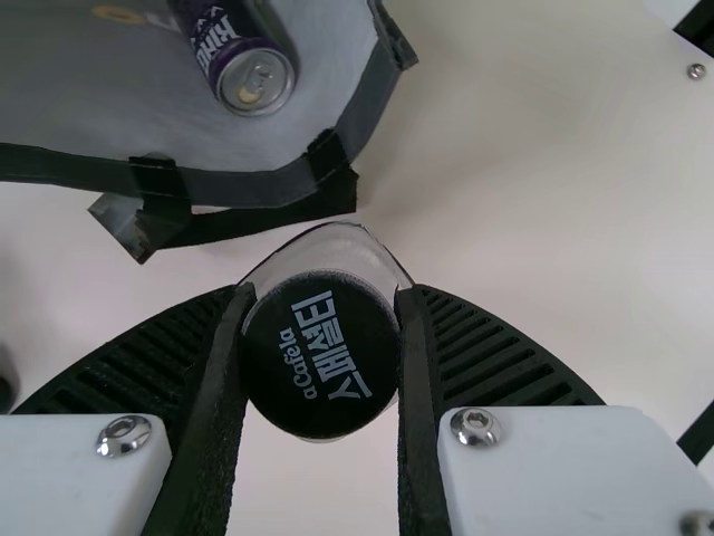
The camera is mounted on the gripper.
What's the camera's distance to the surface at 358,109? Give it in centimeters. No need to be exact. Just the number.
26

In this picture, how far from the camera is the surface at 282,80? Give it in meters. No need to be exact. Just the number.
0.31

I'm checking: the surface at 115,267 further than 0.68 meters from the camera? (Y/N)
N.

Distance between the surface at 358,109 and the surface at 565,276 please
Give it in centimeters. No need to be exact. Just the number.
20

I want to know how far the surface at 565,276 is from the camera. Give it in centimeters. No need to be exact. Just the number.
33

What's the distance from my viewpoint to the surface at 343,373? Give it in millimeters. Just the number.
100

